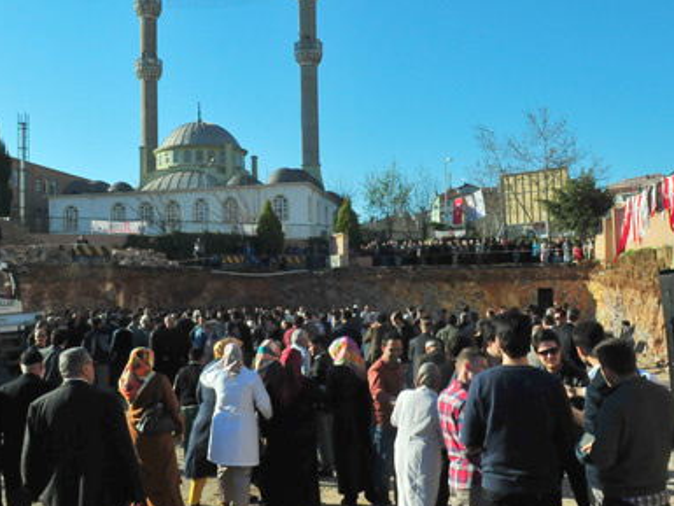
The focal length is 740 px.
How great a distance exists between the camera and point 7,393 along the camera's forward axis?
540 centimetres

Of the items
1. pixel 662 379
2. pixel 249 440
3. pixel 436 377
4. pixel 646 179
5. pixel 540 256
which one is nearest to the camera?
pixel 436 377

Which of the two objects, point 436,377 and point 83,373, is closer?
point 83,373

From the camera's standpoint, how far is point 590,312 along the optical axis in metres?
30.9

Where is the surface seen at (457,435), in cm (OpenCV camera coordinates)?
(73, 110, 452)

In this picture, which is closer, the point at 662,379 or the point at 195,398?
the point at 195,398

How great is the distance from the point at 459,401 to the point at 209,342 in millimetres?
6840

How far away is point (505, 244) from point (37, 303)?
20.9 metres

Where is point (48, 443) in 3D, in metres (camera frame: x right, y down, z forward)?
(-1.67, 1.10, 4.24)

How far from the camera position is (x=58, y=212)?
62.9m

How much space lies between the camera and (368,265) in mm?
36361

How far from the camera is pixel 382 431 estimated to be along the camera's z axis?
6.78m

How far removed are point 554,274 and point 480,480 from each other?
95.1ft

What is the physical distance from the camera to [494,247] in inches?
1383

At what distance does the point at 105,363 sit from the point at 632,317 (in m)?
14.7

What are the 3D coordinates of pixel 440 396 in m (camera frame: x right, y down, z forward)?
(0.68, 0.94, 4.88)

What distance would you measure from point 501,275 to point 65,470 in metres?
30.5

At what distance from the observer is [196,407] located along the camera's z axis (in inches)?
298

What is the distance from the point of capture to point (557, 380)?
418 cm

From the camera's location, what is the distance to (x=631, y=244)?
22915 mm

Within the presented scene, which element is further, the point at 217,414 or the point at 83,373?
the point at 217,414

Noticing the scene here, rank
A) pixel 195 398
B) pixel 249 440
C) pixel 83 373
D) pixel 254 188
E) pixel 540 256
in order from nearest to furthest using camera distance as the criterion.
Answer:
pixel 83 373, pixel 249 440, pixel 195 398, pixel 540 256, pixel 254 188

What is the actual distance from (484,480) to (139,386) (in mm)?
3337
